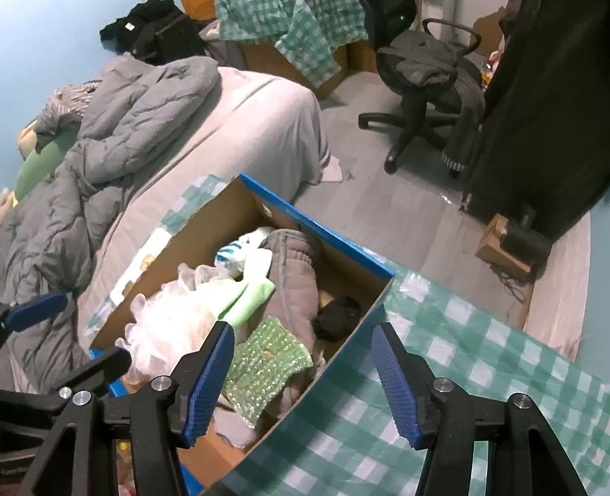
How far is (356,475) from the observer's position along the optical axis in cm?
26.6

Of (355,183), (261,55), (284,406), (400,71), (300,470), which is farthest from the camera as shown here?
(261,55)

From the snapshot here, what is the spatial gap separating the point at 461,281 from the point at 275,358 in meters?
1.02

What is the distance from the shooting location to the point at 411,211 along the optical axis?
3.941ft

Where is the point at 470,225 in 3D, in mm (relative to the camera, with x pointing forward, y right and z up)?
(1129, 736, 105)

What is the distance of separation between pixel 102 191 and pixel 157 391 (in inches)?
39.39

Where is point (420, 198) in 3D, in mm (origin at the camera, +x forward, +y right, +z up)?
(1222, 525, 228)

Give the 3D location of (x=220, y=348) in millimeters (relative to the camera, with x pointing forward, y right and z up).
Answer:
(102, -32, -38)

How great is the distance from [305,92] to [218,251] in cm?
93.1

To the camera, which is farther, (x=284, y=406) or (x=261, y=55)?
(x=261, y=55)

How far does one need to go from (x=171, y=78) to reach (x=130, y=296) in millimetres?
959

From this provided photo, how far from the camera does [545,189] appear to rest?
0.74 meters

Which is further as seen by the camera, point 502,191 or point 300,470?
point 502,191

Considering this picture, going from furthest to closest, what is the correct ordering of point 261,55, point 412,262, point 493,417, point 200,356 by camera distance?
point 261,55 > point 412,262 > point 200,356 > point 493,417

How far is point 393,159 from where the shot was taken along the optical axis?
1242mm

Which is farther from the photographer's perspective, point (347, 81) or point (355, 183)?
point (347, 81)

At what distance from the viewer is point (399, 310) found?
353 mm

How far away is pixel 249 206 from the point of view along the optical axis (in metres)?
0.39

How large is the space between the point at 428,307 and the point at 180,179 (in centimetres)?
83.1

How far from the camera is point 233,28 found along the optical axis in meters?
1.30

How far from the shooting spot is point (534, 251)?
33.58 inches

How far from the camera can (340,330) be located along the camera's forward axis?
307 millimetres

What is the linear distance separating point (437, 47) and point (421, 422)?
130.8 centimetres
